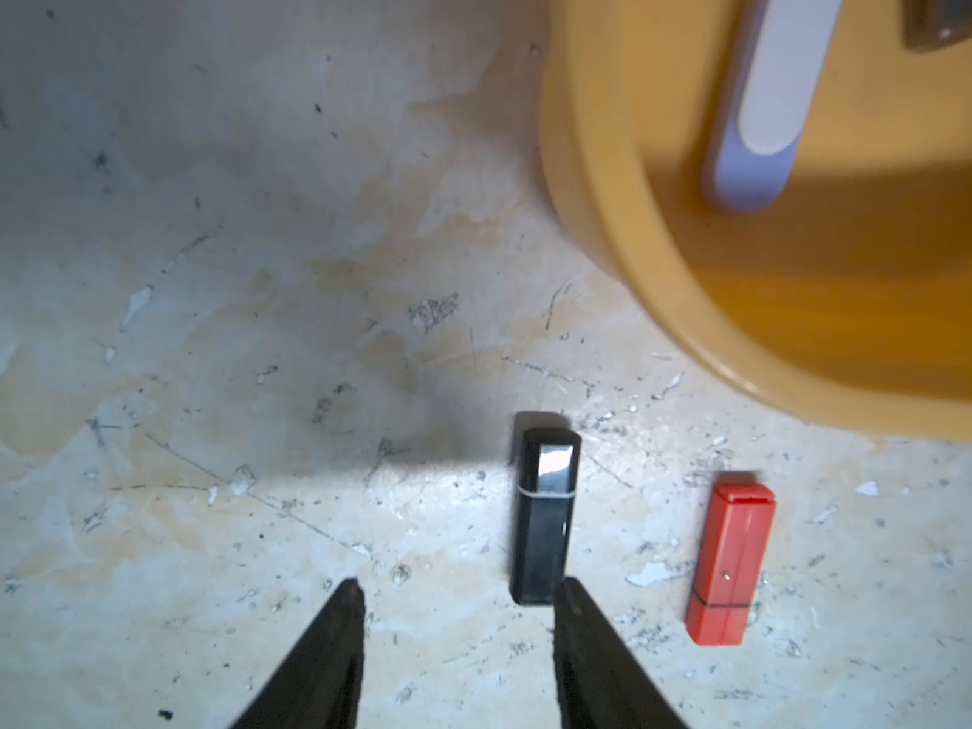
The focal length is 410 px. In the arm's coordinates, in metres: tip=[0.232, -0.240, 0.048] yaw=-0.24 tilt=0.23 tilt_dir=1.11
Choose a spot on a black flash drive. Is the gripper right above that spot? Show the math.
Black flash drive: at (541, 523)
Going straight down, the gripper lands at: (467, 501)
Error right in the image ≈ 0.022 m
Error up in the image ≈ -0.003 m
Image right, in the arm's axes = (cos(yaw), sin(yaw)) = (cos(-0.24), sin(-0.24)) = (0.971, -0.238)
Image up, in the arm's axes = (-sin(yaw), cos(yaw)) = (0.238, 0.971)
Move = error right × image right + error up × image up = 0.022 × (0.971, -0.238) + (-0.003) × (0.238, 0.971) = (0.021, -0.008) m
Target = tip + move = (0.232, -0.240) + (0.021, -0.008) = (0.253, -0.248) m
Distance to move = √(0.021² + (-0.008)²) = 0.022 m
Lined up (within 0.02 m)? 0.022 ≥ 0.02, so no
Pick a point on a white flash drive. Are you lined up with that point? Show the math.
White flash drive: at (766, 107)
Going straight down, the gripper lands at: (467, 501)
Error right in the image ≈ 0.073 m
Error up in the image ≈ 0.103 m
Image right, in the arm's axes = (cos(yaw), sin(yaw)) = (cos(-0.24), sin(-0.24)) = (0.971, -0.238)
Image up, in the arm's axes = (-sin(yaw), cos(yaw)) = (0.238, 0.971)
Move = error right × image right + error up × image up = 0.073 × (0.971, -0.238) + 0.103 × (0.238, 0.971) = (0.095, 0.083) m
Target = tip + move = (0.232, -0.240) + (0.095, 0.083) = (0.327, -0.157) m
Distance to move = √(0.095² + 0.083²) = 0.126 m
Lined up (within 0.02 m)? 0.126 ≥ 0.02, so no
